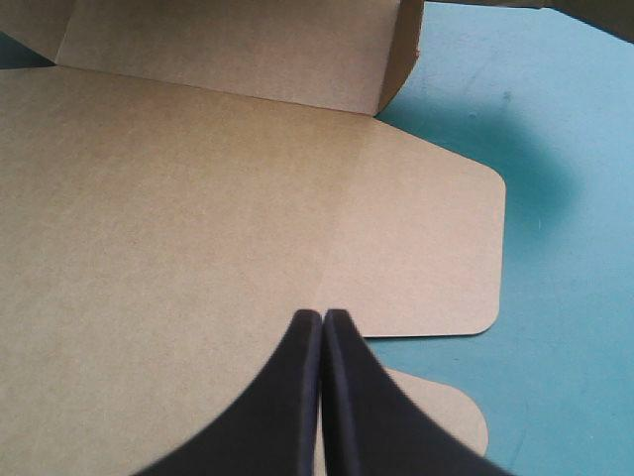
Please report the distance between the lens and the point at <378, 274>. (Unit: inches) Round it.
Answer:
11
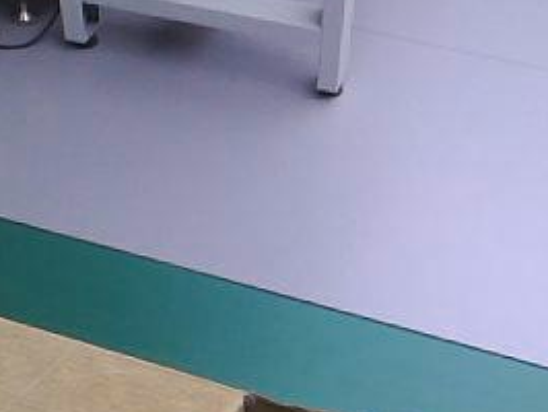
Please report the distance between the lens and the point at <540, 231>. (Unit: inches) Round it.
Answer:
54
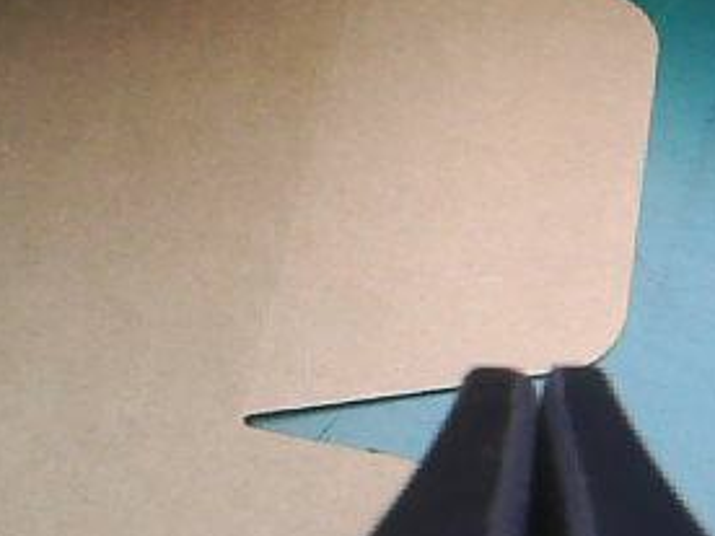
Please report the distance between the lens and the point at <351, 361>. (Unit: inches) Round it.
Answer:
14
